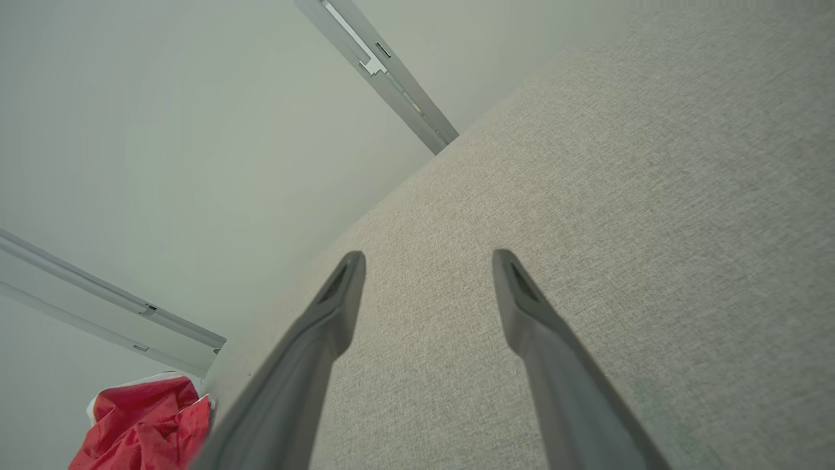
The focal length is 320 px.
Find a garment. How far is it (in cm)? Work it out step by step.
Location: (149, 415)
Opposite edges: (92, 421), (209, 421)
Span in the image = 209 − 92 = 117 px
Real span ≈ 13.5 cm
Distance from the camera = focal length × real span ÷ span in the image = 320 × 13.5 ÷ 117 = 36.9 cm
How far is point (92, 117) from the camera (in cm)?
67.6
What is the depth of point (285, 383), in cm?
6.4
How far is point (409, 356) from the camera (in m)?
0.239
